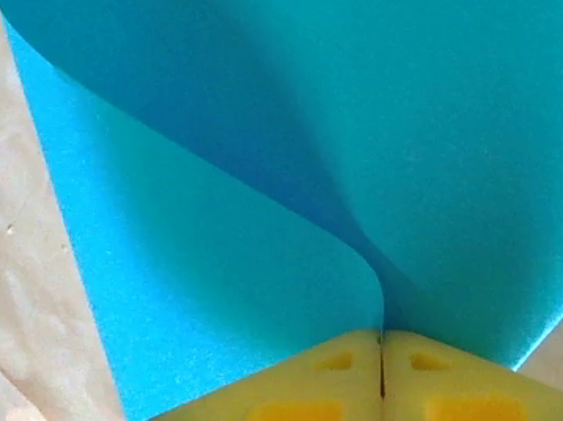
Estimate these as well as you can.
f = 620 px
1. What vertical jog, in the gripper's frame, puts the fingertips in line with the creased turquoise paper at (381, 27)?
The up/down move of the end effector in its own frame that lines it up with the creased turquoise paper at (381, 27) is 4.9 centimetres up.
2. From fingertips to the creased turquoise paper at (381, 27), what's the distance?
Measured from the fingertips, the creased turquoise paper at (381, 27) is 5.0 centimetres away.
